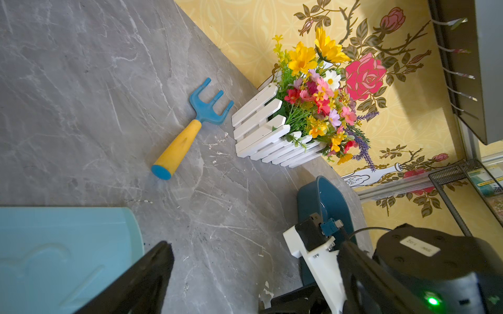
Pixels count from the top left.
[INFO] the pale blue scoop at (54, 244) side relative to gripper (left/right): left
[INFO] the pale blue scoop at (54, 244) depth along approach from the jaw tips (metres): 0.034
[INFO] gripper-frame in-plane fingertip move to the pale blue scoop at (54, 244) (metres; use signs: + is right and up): [-0.162, -0.040]
